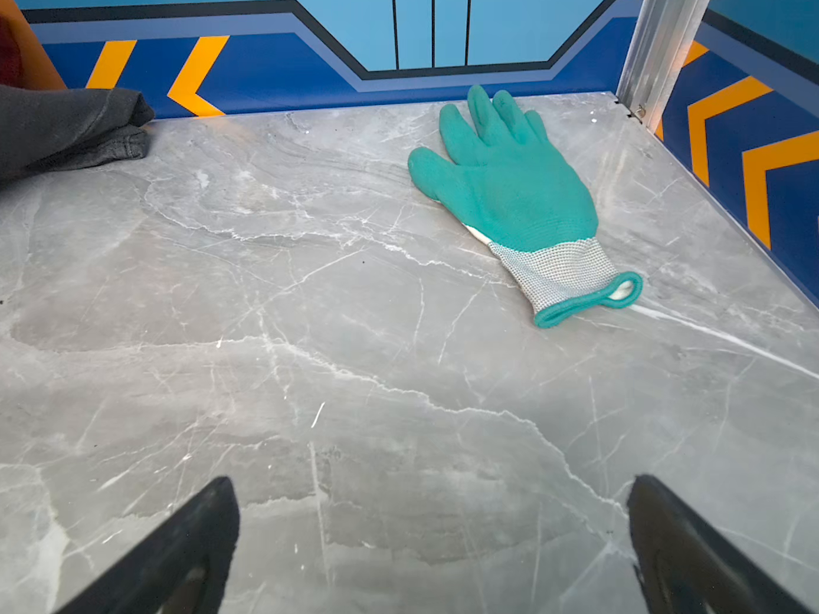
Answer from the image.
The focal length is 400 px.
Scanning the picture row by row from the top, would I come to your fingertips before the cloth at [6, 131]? No.
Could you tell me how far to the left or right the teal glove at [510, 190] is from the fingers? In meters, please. Around 0.055 meters right.
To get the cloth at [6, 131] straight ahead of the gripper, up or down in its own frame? It's up.
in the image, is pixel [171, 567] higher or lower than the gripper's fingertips In the image, pixel [171, 567] appears lower than the gripper's fingertips.
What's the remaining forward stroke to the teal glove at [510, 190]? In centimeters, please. That'd be 19.6 centimeters.
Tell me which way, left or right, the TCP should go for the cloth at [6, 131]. Left.
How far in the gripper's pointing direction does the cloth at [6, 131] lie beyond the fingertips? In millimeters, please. Approximately 219 millimeters.
